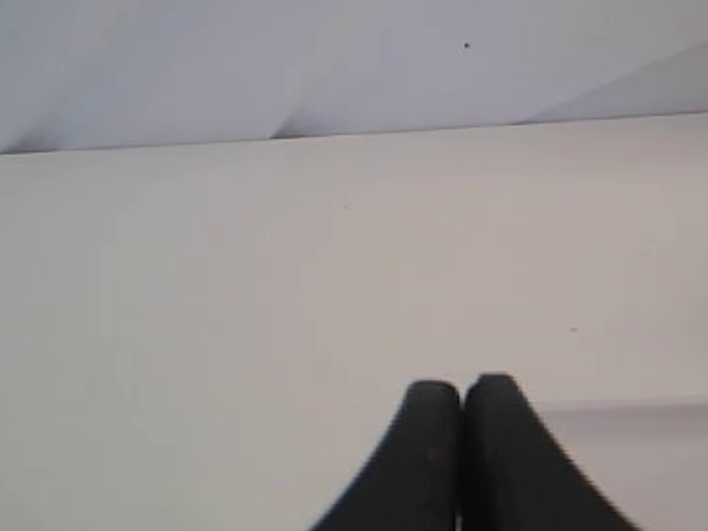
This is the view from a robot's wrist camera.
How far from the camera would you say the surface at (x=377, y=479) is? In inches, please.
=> Around 3.8 inches.
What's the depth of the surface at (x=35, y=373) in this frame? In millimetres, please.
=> The camera is 507 millimetres from the surface at (x=35, y=373).
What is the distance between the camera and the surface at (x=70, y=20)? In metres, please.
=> Somewhere near 0.694 metres.
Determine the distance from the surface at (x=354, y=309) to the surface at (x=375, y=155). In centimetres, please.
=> Approximately 19.8 centimetres.
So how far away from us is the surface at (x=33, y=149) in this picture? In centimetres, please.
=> Roughly 76.1 centimetres.
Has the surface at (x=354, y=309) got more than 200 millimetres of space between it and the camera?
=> Yes
